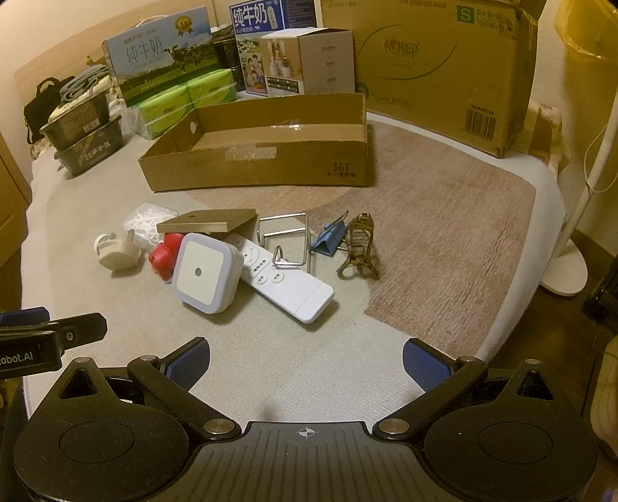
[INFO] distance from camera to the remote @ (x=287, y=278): 26.1 cm
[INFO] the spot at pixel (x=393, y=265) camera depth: 28.4 cm
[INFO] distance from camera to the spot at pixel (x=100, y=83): 89.7 cm
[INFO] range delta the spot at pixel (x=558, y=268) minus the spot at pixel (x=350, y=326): 53.3 cm
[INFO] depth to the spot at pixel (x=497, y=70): 31.8 cm
